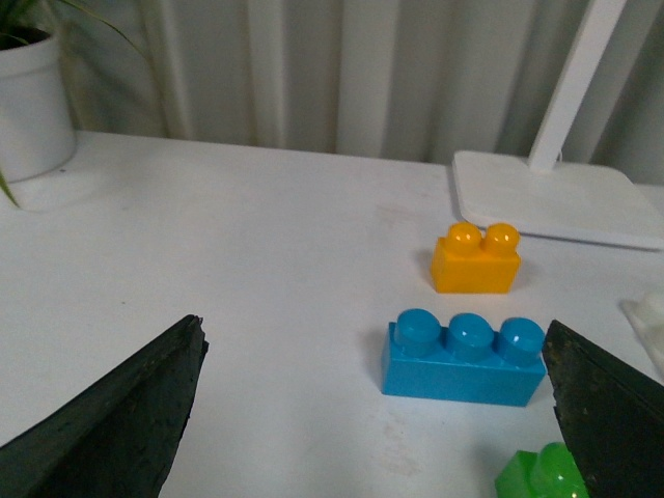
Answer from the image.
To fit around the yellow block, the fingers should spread 7.1 centimeters.
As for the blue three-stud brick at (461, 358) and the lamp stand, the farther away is the lamp stand.
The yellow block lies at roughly 33.8 centimeters from the camera.
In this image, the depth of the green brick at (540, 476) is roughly 18.8 centimeters.
